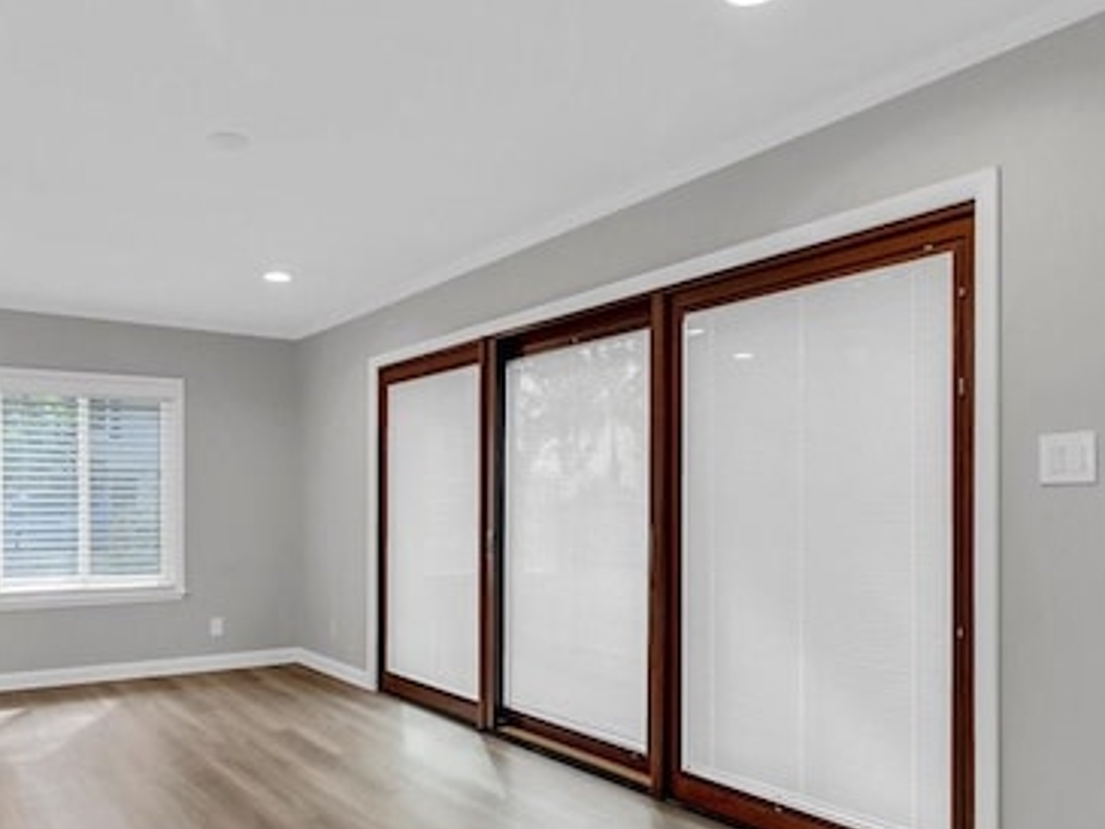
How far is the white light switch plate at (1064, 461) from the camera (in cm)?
240.0
